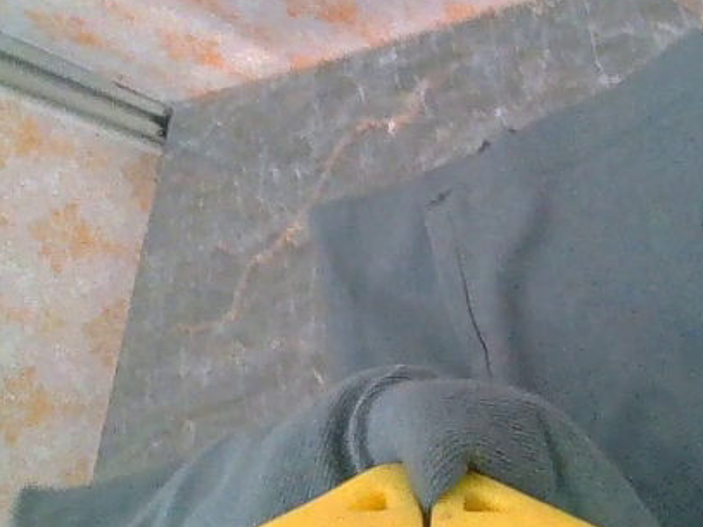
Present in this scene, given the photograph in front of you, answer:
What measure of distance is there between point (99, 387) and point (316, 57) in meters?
0.359

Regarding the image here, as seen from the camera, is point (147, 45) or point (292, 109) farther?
point (147, 45)

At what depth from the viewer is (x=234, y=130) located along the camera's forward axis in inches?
19.59

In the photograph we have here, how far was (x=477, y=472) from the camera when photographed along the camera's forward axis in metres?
0.086

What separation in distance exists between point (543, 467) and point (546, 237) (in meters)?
0.210

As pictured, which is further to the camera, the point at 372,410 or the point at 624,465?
the point at 624,465

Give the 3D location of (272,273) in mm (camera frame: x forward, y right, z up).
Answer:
(424, -48, -6)

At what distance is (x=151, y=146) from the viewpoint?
0.641 meters

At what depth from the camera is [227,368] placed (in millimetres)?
435

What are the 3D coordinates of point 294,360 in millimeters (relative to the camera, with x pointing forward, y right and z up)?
(390, -31, -54)

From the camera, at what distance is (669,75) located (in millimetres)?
258

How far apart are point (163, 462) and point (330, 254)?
0.630 ft

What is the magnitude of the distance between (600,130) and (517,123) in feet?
0.146

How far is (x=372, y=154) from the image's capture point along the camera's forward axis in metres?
0.380

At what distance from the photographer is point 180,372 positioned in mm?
474

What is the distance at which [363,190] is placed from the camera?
0.379 meters

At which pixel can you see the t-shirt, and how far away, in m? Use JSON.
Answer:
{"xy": [615, 254], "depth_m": 0.259}

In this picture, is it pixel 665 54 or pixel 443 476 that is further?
pixel 665 54
